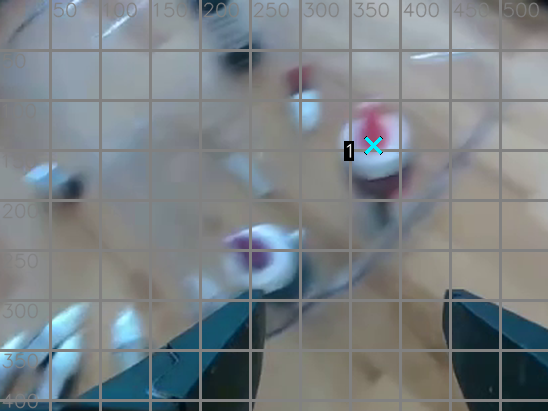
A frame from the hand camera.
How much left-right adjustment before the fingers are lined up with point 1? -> 0.010 meters right
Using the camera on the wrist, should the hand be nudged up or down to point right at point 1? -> Up
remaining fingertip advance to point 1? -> Around 0.089 meters
